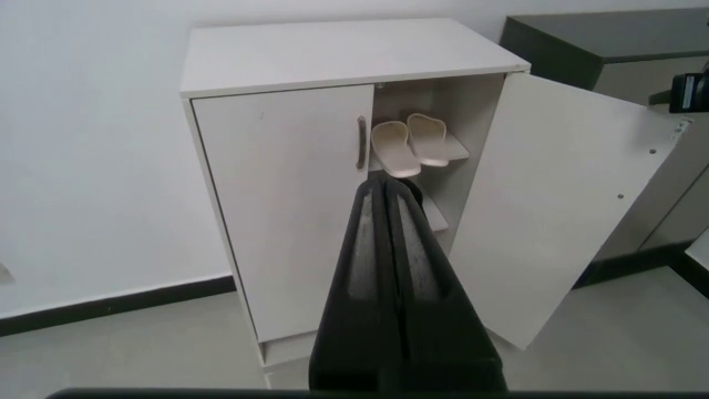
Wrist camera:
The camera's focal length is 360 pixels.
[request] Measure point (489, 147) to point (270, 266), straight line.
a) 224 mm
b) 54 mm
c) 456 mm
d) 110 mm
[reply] c)
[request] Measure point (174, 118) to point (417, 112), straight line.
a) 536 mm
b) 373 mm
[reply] a)
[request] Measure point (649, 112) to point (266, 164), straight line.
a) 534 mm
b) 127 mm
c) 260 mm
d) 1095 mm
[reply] a)
